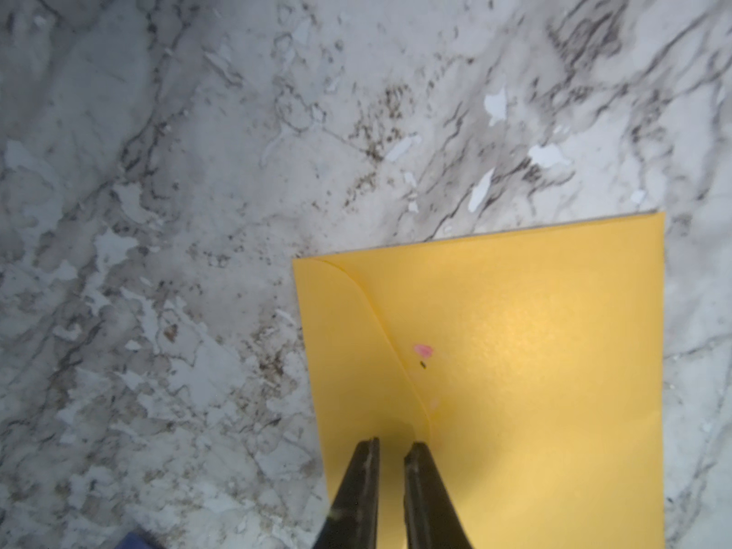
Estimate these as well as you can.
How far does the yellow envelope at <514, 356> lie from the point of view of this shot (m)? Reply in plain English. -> Approximately 0.087 meters.
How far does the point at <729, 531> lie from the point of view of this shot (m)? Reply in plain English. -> Approximately 0.090 meters.
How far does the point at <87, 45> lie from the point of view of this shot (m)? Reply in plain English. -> Approximately 0.094 meters.
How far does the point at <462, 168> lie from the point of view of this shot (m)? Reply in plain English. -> Approximately 0.086 meters.
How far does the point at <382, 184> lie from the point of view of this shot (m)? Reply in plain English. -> Approximately 0.089 meters.
